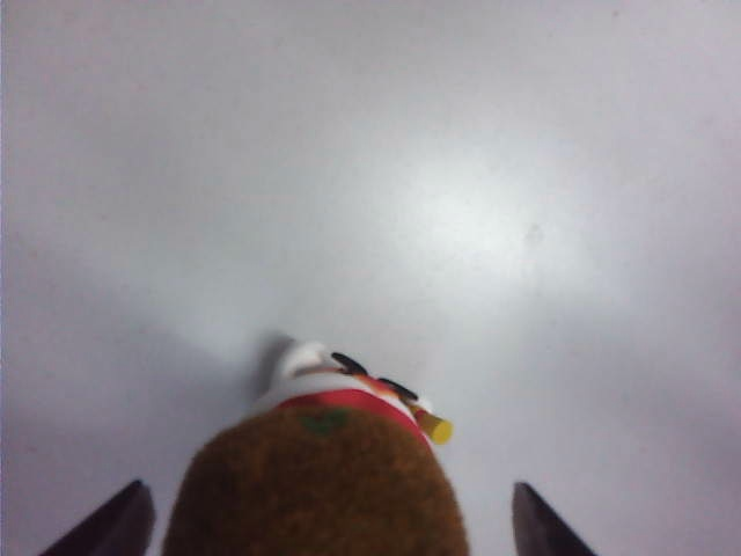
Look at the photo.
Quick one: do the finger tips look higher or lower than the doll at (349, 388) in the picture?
The finger tips are lower in the picture.
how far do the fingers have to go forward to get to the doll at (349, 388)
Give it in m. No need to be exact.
0.04 m ahead.
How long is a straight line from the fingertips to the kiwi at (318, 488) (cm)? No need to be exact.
2 cm from the fingertips.
